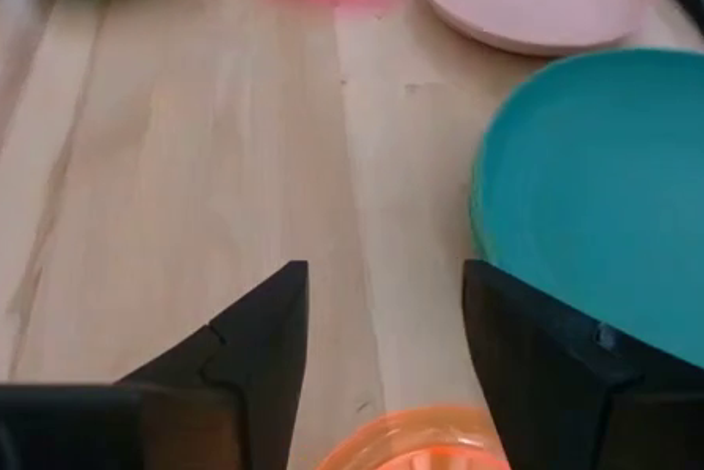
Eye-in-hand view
With the gripper as reference, the large teal plate at (662,205) sits to the right.
The gripper is lined up with the orange plate at (419,440) once it moves 29 mm to the right and 139 mm down.
The along-axis distance from the fingertips to the large teal plate at (662,205) works out to 182 mm.
Measured along the approach axis, the fingertips are short of the orange plate at (419,440) by 88 mm.
